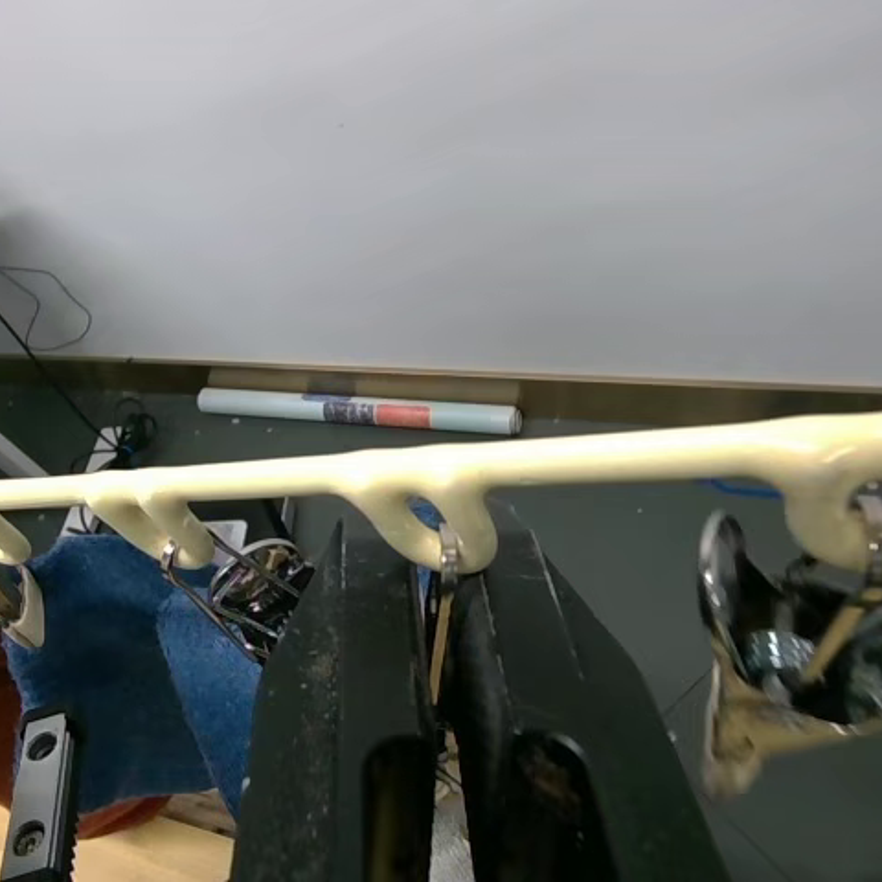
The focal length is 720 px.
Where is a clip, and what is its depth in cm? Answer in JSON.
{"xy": [445, 554], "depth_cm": 7.3}
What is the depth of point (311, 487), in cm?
7.6
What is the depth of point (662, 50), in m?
0.700
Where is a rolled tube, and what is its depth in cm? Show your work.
Location: (359, 407)
Edges: (197, 402), (520, 421)
Apparent span = √((520 − 197)² + (421 − 402)²) = 324 px
Actual span ≈ 59.6 cm
Depth = focal length × actual span ÷ apparent span = 720 × 59.6 ÷ 324 = 132.4 cm
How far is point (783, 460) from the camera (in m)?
0.064
